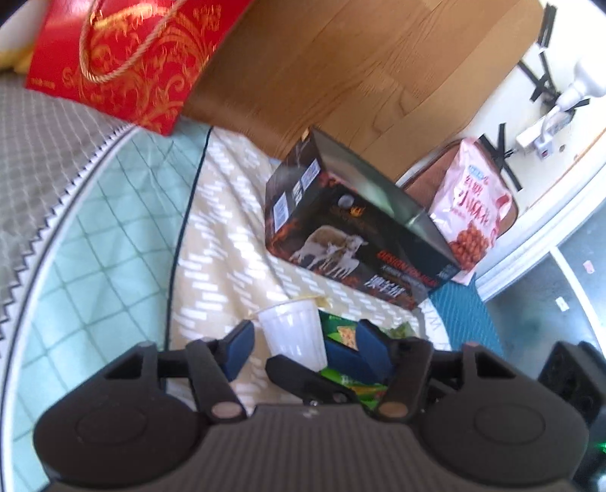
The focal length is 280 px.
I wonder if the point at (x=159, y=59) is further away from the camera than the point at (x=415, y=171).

No

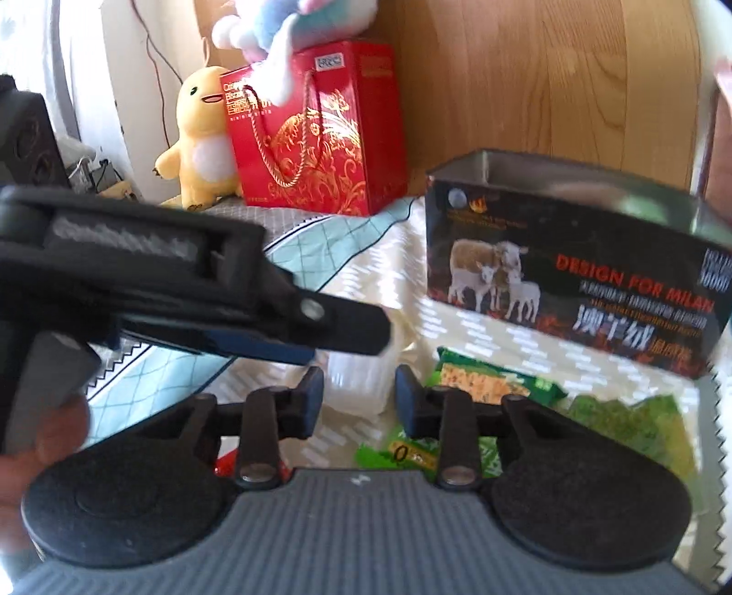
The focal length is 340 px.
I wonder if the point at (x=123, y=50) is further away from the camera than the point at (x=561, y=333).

Yes

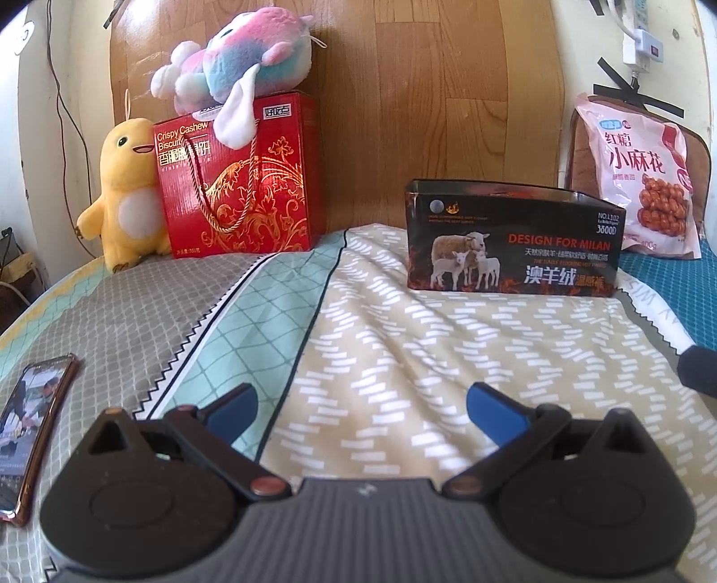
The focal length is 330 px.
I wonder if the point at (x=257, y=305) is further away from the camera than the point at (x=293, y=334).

Yes

